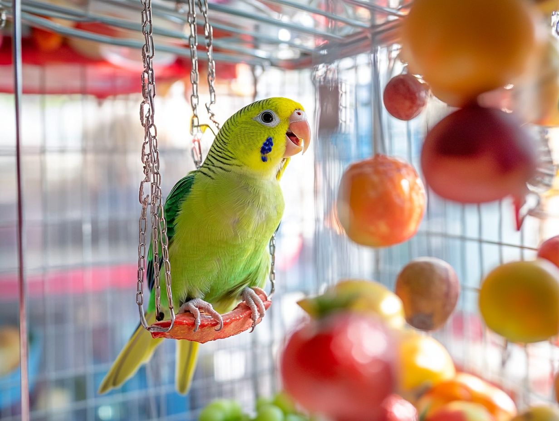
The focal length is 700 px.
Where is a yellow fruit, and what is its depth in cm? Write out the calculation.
Position in the image: (358, 301)
Edges: (299, 301), (403, 307)
Size in pixels = √((403 - 299)² + (307 - 301)²) = 104 px
Real size ≈ 4.6 cm
Distance from the camera = focal length × real size / size in pixels = 700 × 4.6 / 104 = 31.0 cm
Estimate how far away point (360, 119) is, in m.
0.378
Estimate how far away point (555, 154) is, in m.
0.332
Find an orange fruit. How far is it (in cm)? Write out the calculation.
Position in the image: (380, 201)
Edges: (369, 245), (392, 158)
Size in pixels = √((392 - 369)² + (245 - 158)²) = 90 px
Real size ≈ 4.6 cm
Distance from the camera = focal length × real size / size in pixels = 700 × 4.6 / 90 = 35.8 cm
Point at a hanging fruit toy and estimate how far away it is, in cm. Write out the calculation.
Position in the image: (478, 156)
Edges: (421, 158), (536, 154)
Size in pixels = √((536 - 421)² + (158 - 154)²) = 115 px
Real size ≈ 5.0 cm
Distance from the camera = focal length × real size / size in pixels = 700 × 5.0 / 115 = 30.4 cm
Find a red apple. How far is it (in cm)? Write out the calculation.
Position in the image: (341, 367)
Edges: (281, 365), (393, 367)
Size in pixels = √((393 - 281)² + (367 - 365)²) = 112 px
Real size ≈ 4.5 cm
Distance from the camera = focal length × real size / size in pixels = 700 × 4.5 / 112 = 28.1 cm
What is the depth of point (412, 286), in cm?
35.4
